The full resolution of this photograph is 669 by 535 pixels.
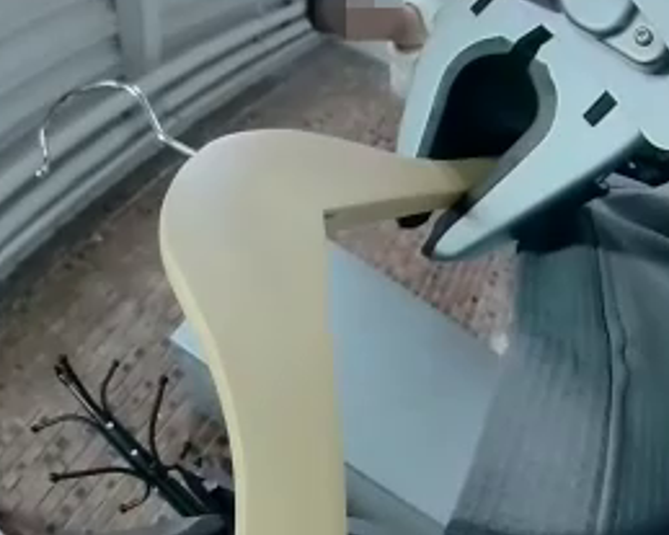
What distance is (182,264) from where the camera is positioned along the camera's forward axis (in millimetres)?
95

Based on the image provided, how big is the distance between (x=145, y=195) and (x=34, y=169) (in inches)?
24.10

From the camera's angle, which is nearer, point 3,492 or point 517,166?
point 517,166

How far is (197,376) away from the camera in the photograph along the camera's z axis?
971 mm

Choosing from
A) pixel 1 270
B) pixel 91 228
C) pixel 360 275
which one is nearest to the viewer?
pixel 360 275

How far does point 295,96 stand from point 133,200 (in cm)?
138.6

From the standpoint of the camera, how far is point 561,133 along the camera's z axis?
12.9cm

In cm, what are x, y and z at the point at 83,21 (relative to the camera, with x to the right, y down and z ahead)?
(-111.1, -122.3, 149.5)

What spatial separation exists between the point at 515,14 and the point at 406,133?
0.224 feet

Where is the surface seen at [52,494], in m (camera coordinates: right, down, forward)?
(-0.952, 0.774, 0.971)

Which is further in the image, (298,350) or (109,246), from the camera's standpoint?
(109,246)

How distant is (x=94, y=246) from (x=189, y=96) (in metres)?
0.981

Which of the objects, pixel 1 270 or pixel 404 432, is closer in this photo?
pixel 404 432

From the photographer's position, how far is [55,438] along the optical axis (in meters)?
1.079

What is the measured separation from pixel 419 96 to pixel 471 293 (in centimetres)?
200.2

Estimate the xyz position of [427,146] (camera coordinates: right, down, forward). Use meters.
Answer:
(0.041, -0.054, 0.174)

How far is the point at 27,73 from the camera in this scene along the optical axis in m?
1.342

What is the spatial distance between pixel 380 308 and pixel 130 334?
100.2 centimetres

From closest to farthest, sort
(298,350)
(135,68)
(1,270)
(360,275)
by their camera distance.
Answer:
(298,350)
(360,275)
(1,270)
(135,68)

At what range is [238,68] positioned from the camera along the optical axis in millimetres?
2302

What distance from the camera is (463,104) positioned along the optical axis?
17.3 cm

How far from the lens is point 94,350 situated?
4.301 ft

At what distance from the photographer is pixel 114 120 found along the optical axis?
63.38 inches
